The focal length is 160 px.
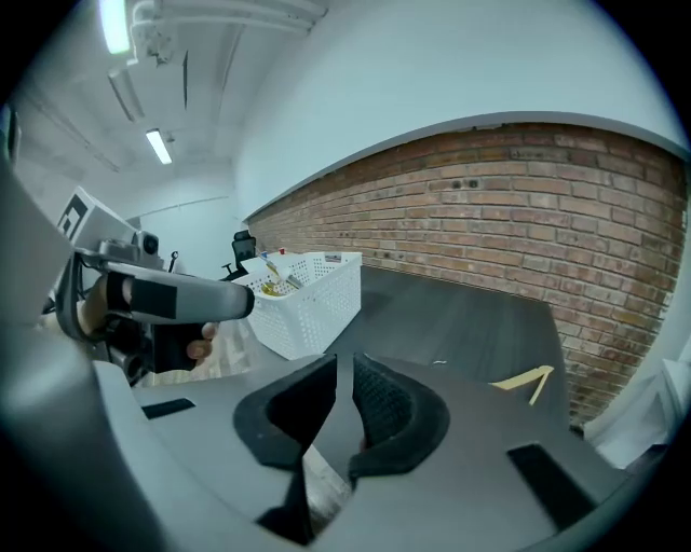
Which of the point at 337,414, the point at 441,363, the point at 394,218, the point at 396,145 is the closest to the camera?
the point at 337,414

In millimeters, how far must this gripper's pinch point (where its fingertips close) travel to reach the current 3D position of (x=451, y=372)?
361

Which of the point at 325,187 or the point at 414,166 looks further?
the point at 325,187

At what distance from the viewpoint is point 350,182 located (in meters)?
0.997

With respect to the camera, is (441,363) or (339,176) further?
(339,176)

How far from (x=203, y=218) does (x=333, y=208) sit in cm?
380.7

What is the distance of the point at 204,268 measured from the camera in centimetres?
329.1

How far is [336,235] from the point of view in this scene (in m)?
1.275

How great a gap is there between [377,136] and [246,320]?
1001 millimetres

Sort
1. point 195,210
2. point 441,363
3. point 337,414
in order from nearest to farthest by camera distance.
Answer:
point 337,414
point 441,363
point 195,210

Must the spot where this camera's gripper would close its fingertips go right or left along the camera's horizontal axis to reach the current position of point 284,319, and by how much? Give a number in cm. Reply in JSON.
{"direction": "left", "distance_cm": 10.6}

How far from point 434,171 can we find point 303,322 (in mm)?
802

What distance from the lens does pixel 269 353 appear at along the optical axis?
0.432 meters

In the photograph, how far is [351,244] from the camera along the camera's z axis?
1.173 m

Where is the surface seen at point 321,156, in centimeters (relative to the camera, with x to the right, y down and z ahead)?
(-13.6, -76.9, 94.0)

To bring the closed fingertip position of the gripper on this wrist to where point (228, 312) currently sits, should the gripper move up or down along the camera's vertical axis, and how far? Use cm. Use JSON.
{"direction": "up", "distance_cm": 2.9}

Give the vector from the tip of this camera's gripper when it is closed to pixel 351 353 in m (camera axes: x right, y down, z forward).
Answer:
(0.032, 0.160, 0.303)

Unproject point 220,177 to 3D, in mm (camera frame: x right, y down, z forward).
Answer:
(-2944, -2341, 3099)

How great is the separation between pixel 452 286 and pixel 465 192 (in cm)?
41.3

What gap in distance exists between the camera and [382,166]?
2.598ft

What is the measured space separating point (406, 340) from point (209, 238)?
4.520m

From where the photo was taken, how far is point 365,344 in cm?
43.3

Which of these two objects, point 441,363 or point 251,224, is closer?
point 441,363

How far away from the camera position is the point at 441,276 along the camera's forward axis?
2.435ft

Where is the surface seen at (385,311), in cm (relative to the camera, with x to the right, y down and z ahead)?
(15.9, 13.7, 57.2)

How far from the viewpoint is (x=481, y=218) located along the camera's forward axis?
0.532 meters

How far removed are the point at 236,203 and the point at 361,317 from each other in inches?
174.50
